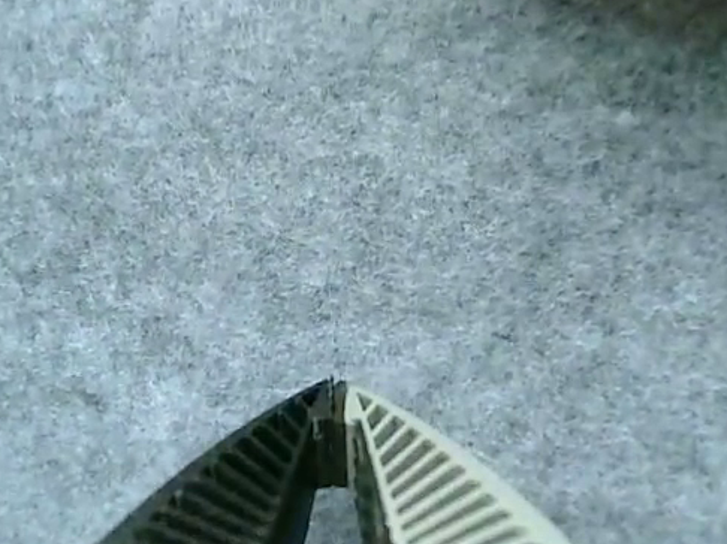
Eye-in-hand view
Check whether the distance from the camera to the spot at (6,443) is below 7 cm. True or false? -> false
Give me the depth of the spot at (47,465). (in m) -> The camera is 0.137 m from the spot at (47,465).
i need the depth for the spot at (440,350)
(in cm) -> Its depth is about 13.1 cm.
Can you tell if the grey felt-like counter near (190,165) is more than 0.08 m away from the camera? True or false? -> true
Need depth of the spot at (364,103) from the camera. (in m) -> About 0.133 m from the camera.
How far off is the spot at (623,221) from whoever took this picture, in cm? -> Approximately 12.9 cm.
